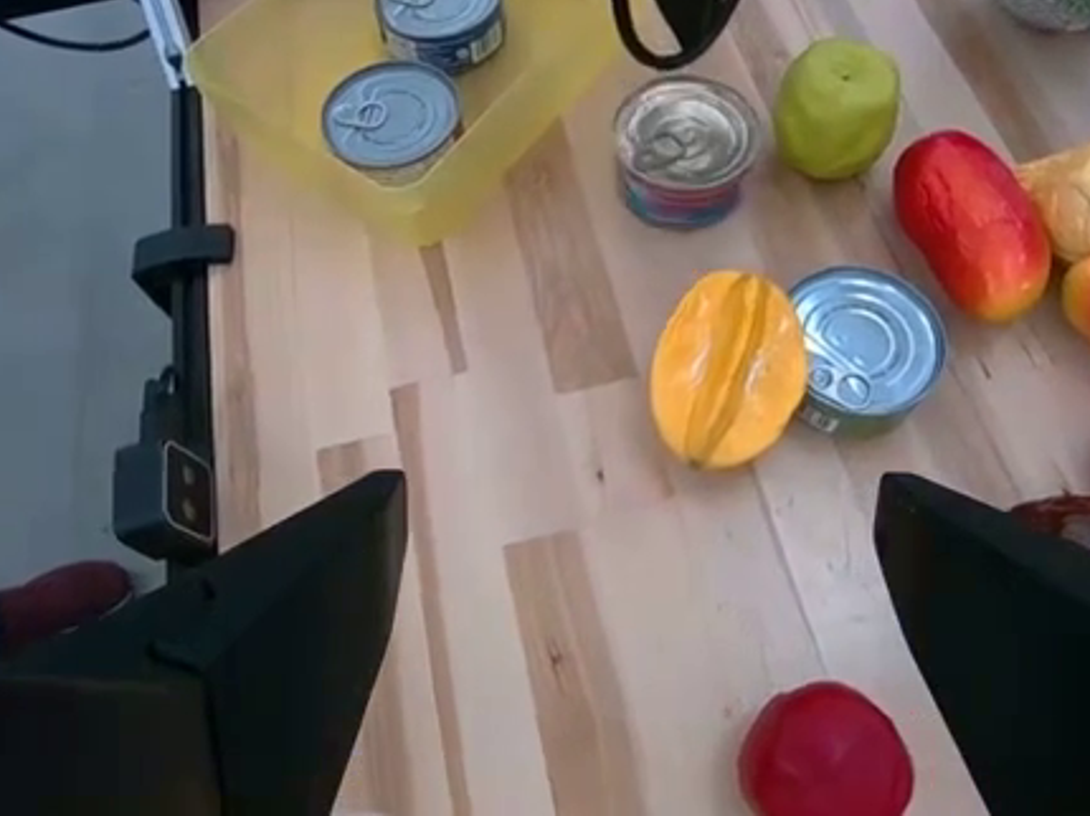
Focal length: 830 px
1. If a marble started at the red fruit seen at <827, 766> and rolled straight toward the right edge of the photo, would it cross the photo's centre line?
No
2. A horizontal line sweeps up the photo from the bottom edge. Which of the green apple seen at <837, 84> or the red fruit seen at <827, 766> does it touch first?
The red fruit
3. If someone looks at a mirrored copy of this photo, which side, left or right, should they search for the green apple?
Left
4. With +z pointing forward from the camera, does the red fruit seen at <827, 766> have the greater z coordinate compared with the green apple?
No
